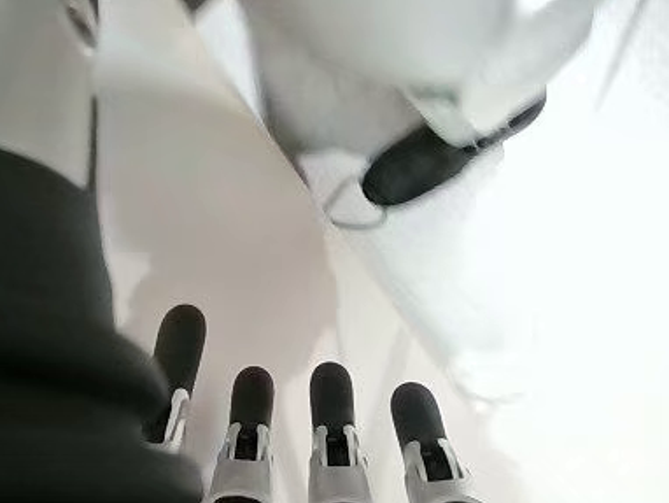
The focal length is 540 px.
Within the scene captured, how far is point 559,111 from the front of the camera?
57.3 centimetres

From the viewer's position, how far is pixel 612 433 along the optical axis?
1.905 ft

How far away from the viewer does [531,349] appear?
0.59 meters

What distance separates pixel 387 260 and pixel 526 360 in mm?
172

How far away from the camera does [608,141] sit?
0.57 meters

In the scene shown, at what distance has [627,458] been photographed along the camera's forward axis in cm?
57.9

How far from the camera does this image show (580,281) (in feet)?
1.90

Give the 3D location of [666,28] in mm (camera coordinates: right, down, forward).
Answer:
(294, -198, 553)

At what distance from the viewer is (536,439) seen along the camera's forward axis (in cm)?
59.0

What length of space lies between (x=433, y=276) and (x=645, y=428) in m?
0.24

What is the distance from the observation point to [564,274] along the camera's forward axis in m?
0.58

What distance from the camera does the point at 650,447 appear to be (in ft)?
1.89

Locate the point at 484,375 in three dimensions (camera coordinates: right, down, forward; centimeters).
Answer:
(15.6, 13.2, 59.7)

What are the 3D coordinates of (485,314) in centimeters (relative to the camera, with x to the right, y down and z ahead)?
(15.6, 6.7, 59.5)
